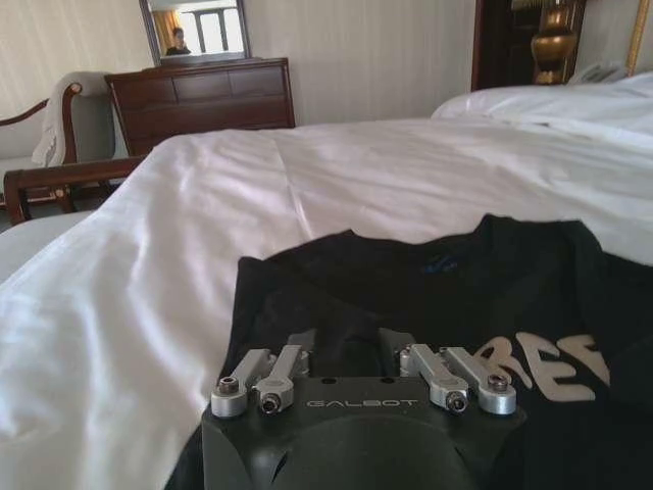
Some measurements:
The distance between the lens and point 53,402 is 10.6 in.
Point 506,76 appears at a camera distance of 127.8 in.
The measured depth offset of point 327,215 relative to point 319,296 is 7.8 in.
